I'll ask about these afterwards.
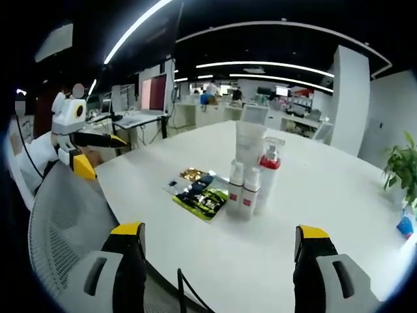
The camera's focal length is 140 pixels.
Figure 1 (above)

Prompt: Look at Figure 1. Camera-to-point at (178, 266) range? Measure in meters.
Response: Maybe 0.17 metres.

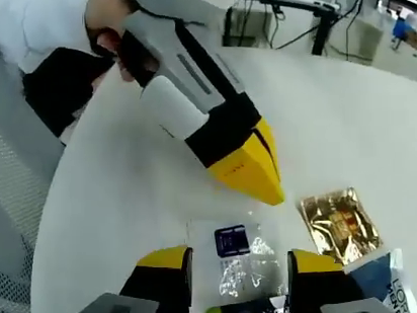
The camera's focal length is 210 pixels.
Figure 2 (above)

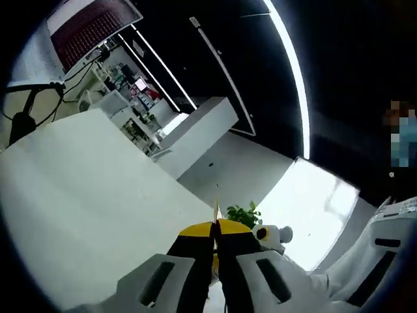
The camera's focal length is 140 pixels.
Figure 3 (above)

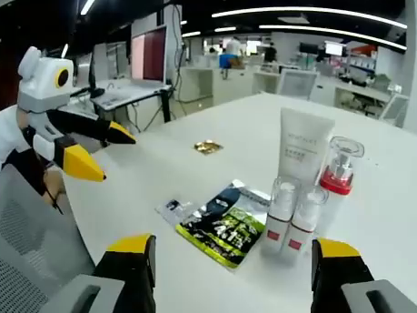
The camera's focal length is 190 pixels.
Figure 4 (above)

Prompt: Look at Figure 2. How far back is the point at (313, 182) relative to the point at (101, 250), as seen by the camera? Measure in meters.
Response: The point at (313, 182) sits 0.04 metres further back.

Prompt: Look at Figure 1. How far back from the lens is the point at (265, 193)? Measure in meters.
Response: Somewhere near 0.26 metres.

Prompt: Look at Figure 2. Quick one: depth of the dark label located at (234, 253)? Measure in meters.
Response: Somewhere near 0.13 metres.

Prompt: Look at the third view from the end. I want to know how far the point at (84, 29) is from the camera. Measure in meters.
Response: It's 0.10 metres away.

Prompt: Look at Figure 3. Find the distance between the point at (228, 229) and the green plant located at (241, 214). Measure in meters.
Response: Around 1.11 metres, point to point.

